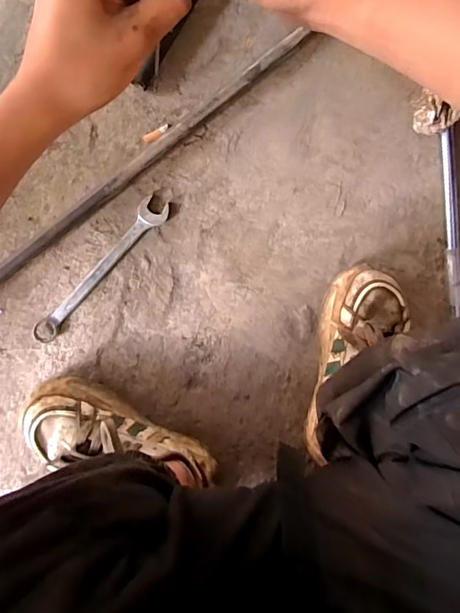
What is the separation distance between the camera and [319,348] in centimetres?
62.0

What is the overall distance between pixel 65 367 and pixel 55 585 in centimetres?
39.0

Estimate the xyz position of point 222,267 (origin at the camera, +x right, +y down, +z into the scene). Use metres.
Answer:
(-0.013, -0.060, 0.582)

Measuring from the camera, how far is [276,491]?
1.536 ft

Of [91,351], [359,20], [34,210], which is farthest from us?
[91,351]

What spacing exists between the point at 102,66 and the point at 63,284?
1.305 feet

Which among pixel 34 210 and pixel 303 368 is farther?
pixel 303 368

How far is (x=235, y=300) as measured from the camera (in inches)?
23.49

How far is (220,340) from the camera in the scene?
1.999 feet

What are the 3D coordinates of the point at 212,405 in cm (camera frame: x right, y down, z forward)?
(-2.9, 12.5, 63.6)

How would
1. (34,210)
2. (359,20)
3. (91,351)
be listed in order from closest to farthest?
(359,20) → (34,210) → (91,351)

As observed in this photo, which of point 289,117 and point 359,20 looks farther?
point 289,117

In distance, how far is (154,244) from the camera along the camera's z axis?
22.22 inches

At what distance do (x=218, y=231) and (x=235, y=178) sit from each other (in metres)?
0.08

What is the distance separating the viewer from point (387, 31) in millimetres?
196

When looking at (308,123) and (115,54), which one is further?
(308,123)

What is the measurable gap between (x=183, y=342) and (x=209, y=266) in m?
0.11

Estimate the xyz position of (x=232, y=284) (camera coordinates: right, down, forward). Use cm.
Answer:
(0.0, -3.8, 59.0)

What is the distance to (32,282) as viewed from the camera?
555 millimetres

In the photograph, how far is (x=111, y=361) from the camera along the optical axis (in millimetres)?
600

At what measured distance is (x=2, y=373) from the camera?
22.92 inches

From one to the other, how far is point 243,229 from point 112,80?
0.37 meters

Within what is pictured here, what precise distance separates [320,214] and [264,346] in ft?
0.65
